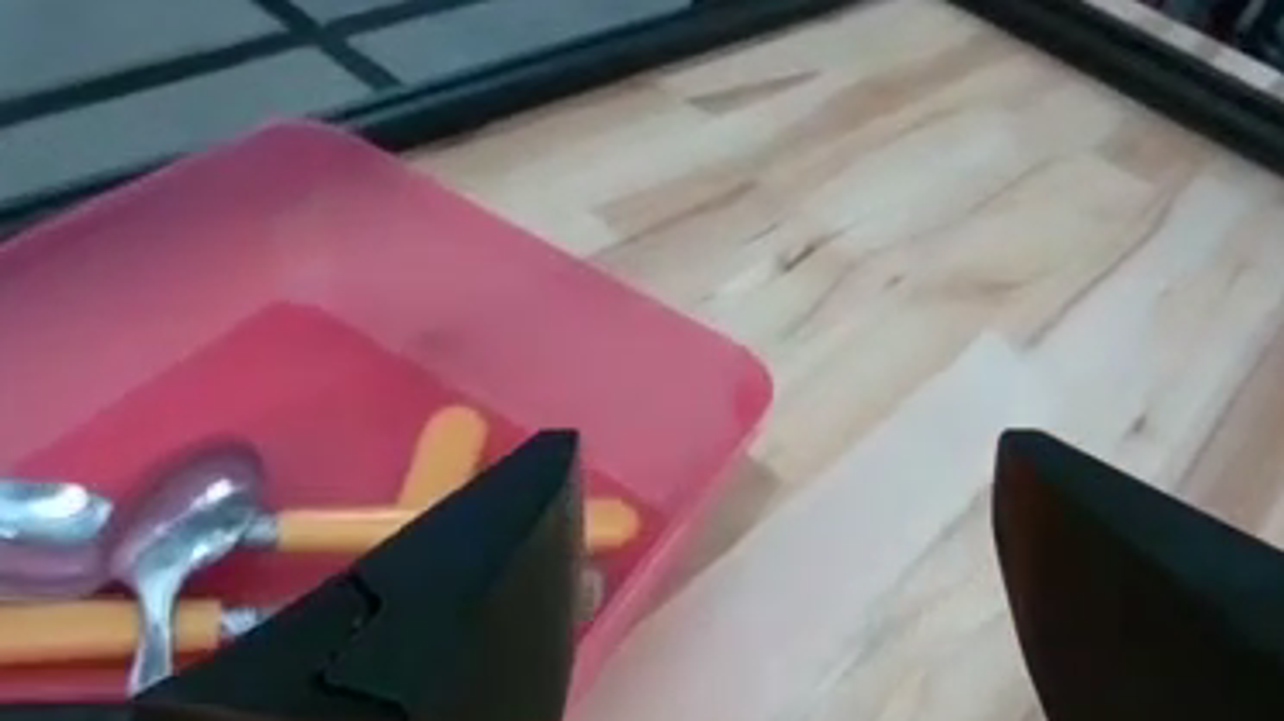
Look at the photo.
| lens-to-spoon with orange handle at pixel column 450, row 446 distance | 329 mm |
